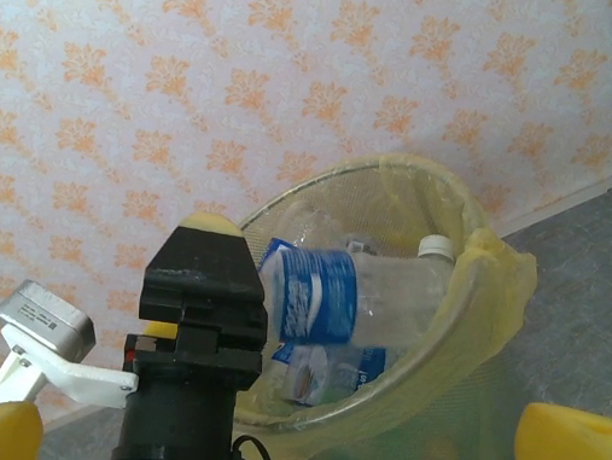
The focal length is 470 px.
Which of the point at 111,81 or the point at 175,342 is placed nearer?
the point at 175,342

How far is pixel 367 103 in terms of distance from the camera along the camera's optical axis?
1.946ft

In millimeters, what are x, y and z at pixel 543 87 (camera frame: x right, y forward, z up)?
(292, 601, 175)

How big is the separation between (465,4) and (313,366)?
1.394 ft

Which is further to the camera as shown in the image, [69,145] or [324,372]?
[69,145]

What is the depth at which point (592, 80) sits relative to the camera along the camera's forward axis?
602 mm

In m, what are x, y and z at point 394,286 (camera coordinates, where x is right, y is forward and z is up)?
(0.058, 0.317, -0.038)

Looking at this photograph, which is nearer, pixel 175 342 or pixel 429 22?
pixel 175 342

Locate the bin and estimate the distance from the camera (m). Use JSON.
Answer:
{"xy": [468, 289], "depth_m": 0.283}

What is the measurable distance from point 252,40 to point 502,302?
395 mm

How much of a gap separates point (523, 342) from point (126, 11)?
1.893ft

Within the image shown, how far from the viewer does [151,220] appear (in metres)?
0.663

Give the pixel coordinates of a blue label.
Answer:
(312, 291)

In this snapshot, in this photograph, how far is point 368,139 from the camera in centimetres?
62.2

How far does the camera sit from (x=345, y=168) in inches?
17.73

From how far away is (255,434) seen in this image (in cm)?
28.8

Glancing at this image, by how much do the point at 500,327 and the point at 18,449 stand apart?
0.286 metres

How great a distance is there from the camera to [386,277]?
32.5 centimetres

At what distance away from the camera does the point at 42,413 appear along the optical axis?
887mm
